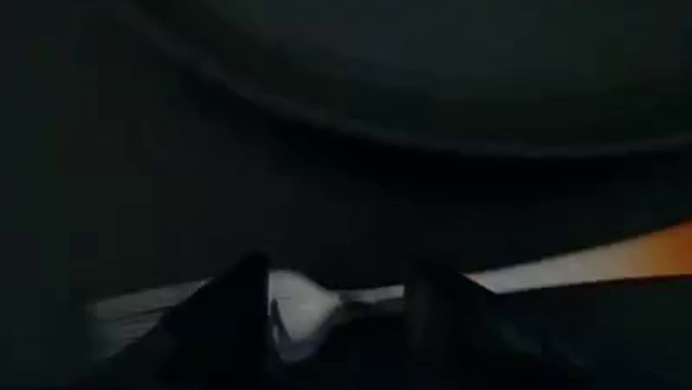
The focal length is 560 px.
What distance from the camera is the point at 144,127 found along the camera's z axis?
156 millimetres

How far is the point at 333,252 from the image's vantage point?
150 millimetres

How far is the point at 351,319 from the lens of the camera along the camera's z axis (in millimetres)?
145

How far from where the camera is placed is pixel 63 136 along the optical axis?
6.15 inches

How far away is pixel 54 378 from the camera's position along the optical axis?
0.474ft

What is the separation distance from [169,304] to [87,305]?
23 mm

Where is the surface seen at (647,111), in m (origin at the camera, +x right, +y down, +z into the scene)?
(0.068, -0.019, 0.134)

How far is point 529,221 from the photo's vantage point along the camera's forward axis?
0.496ft

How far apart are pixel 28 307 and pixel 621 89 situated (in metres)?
0.16

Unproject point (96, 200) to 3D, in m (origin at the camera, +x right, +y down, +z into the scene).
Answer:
(-0.071, 0.002, 0.153)

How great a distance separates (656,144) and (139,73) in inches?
5.23

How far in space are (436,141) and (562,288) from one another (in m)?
0.06

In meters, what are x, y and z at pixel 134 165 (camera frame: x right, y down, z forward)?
(-0.060, -0.008, 0.154)

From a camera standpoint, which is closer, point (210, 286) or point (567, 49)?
point (210, 286)

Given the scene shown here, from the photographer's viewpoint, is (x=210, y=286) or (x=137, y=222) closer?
(x=210, y=286)

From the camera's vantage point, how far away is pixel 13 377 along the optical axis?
0.473 ft

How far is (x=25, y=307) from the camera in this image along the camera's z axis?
0.15 meters

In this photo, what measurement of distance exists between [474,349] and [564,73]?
0.09 meters

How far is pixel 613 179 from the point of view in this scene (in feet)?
0.50

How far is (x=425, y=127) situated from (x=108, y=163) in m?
0.09
